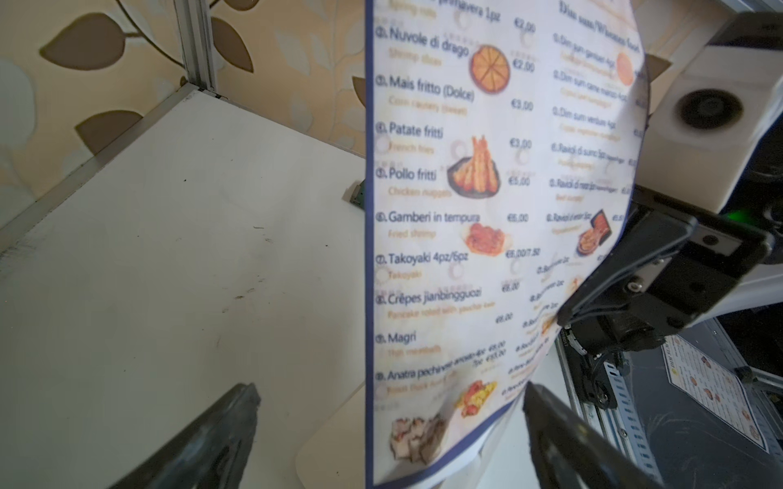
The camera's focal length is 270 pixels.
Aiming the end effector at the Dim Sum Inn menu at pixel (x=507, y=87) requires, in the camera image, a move up.
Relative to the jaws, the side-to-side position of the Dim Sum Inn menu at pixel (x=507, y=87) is 4 cm to the right.
